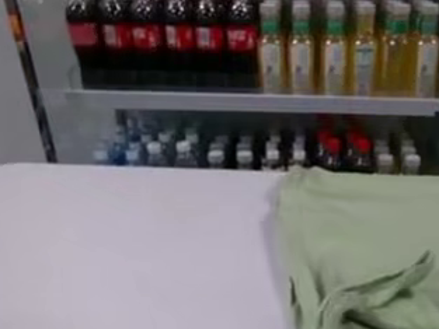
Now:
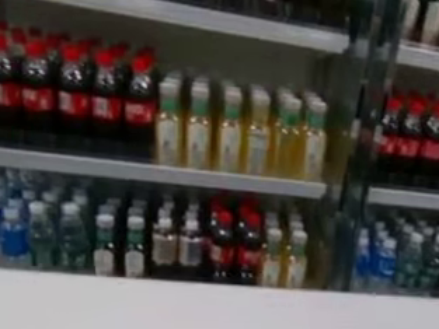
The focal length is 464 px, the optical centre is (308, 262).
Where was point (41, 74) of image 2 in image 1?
[148, 11]
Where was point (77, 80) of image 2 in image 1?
[181, 12]
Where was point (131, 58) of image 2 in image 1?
out of view
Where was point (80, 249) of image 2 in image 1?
hidden
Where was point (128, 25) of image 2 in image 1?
out of view
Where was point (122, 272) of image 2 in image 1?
hidden
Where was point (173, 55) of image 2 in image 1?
out of view
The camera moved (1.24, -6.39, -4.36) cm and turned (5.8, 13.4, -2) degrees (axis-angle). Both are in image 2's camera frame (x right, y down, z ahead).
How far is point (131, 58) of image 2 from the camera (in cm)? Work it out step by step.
In image 1: out of view, so can't triangulate
Depth ≈ 116.8 cm
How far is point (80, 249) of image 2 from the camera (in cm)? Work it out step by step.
In image 1: hidden, so can't triangulate
Depth ≈ 118.9 cm
